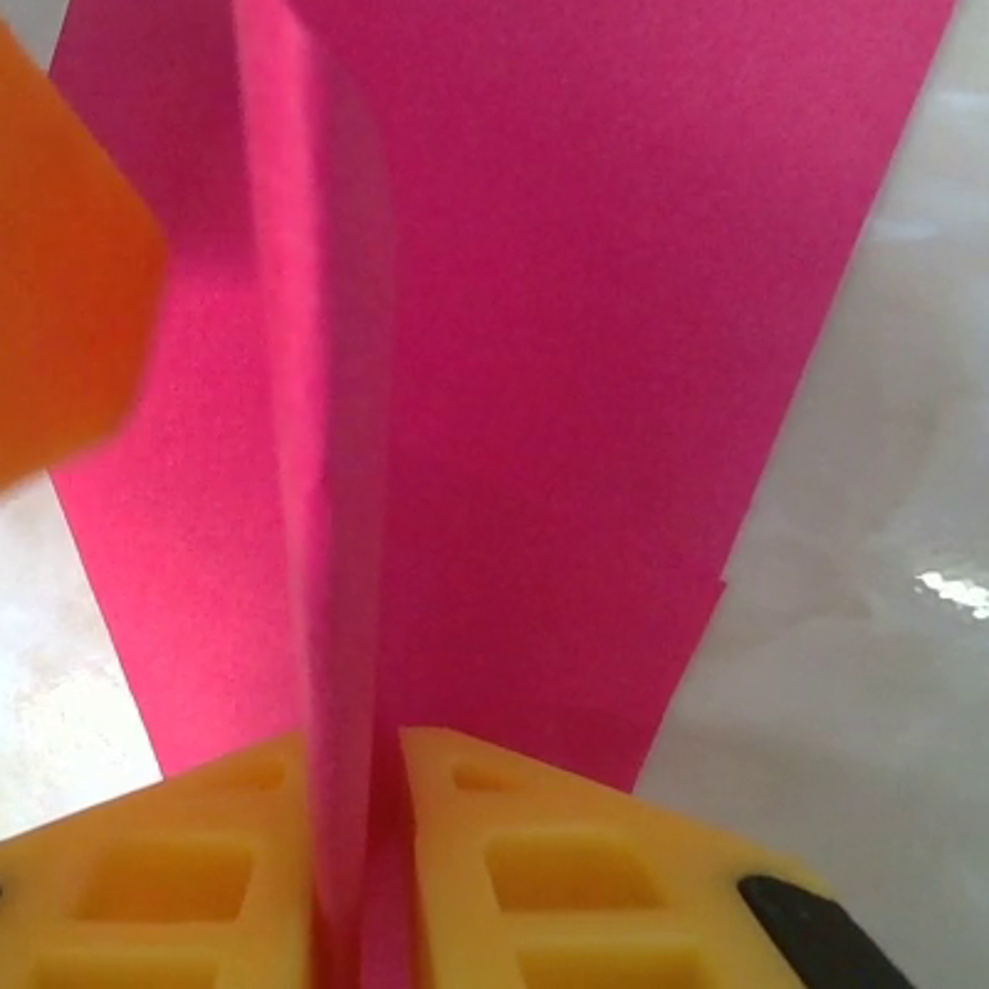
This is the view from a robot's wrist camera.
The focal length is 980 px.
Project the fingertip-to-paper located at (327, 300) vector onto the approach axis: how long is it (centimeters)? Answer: Along the tool axis, the paper located at (327, 300) sits beyond the tool tip by 3.2 cm.
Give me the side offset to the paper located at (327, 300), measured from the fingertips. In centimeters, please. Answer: The sideways correction needed to align the end effector with the paper located at (327, 300) is 0.5 cm left.
